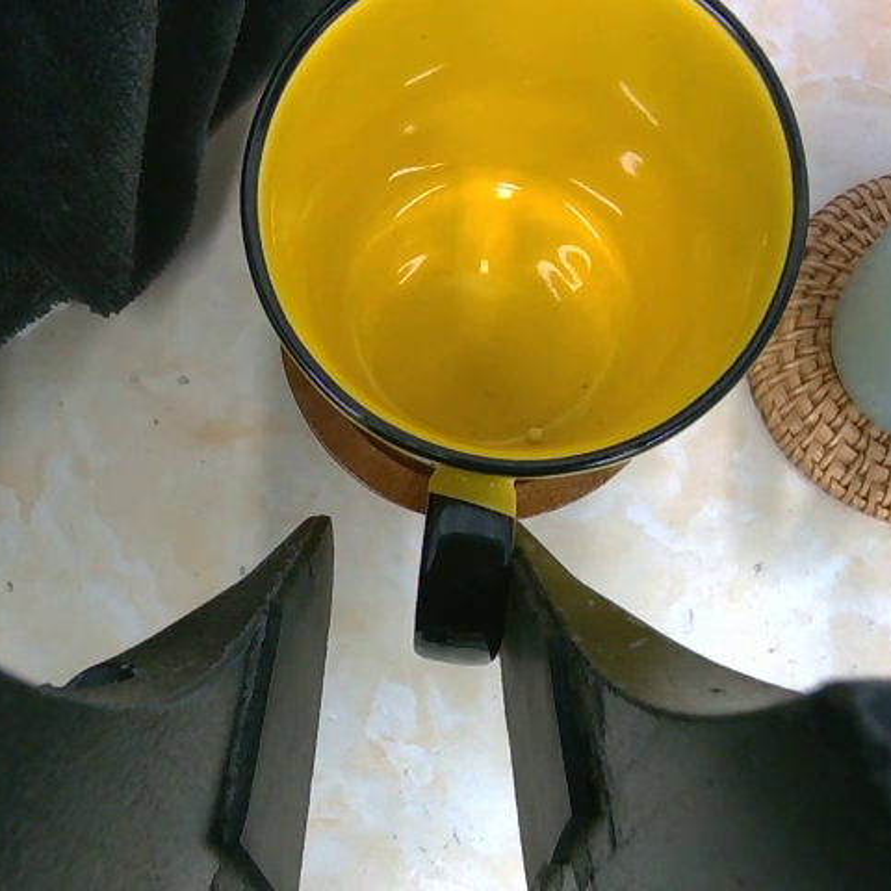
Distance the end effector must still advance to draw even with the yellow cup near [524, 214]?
0.078 m.
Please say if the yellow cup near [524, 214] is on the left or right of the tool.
Right.
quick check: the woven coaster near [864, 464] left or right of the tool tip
Right.
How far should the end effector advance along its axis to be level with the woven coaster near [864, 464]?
0.040 m.
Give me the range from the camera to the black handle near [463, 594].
0.120 m.
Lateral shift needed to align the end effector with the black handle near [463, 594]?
0.008 m to the right.
